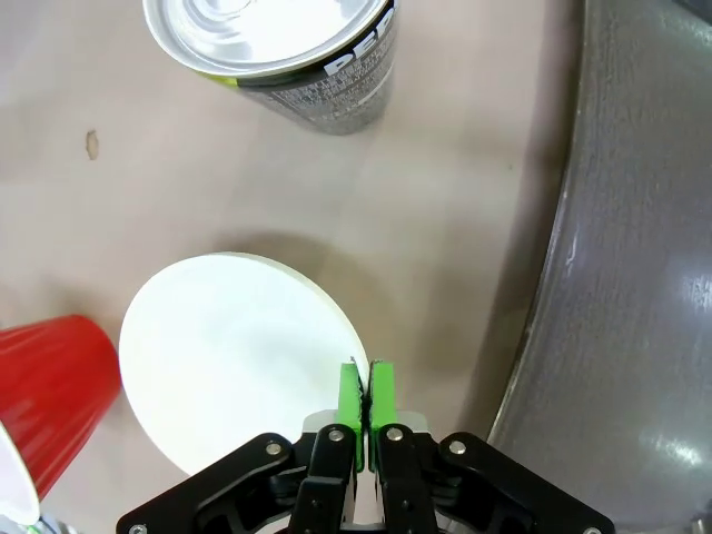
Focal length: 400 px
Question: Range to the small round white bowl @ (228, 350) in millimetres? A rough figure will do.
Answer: The small round white bowl @ (228, 350) sits about 168 millimeters away.

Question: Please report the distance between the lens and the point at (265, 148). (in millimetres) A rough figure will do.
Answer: The point at (265, 148) sits about 175 millimeters away.

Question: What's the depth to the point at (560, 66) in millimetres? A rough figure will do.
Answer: The depth is 154 millimeters.

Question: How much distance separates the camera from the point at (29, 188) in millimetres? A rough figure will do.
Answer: About 189 millimeters from the camera.

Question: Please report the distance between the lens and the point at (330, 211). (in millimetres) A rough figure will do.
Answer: 179 millimeters.

